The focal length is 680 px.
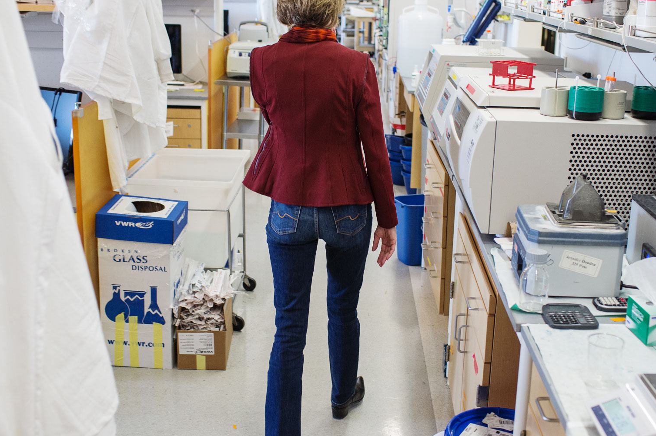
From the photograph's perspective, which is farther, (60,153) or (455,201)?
(455,201)

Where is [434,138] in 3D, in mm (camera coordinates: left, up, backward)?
(-497, 370, -3173)

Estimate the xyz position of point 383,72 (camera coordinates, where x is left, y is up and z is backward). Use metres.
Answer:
(-0.62, 1.62, -7.56)

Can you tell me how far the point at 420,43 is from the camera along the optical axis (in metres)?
5.27

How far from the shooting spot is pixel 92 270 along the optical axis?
8.97ft

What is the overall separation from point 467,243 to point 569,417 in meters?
1.06

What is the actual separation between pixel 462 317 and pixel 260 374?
0.95 metres

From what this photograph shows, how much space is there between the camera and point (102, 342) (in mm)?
1246

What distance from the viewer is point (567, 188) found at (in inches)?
66.2

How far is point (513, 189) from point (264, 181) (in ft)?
2.38

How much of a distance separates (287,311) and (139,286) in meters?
0.90

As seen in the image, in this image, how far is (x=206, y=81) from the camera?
5096mm

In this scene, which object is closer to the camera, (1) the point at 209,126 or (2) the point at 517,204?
(2) the point at 517,204

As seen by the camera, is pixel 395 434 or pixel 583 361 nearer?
pixel 583 361

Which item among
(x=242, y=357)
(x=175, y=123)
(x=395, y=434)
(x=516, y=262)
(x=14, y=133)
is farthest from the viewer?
(x=175, y=123)

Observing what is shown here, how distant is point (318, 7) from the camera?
6.09ft

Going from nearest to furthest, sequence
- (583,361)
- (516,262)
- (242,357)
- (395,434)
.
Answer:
(583,361) < (516,262) < (395,434) < (242,357)

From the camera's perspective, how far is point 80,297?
3.85 feet

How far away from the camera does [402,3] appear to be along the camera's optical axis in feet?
19.1

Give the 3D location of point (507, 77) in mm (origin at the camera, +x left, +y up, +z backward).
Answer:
(-576, 452, -2170)

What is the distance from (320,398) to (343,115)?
1223mm

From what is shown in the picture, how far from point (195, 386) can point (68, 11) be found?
1.55m

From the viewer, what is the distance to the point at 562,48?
3528 millimetres
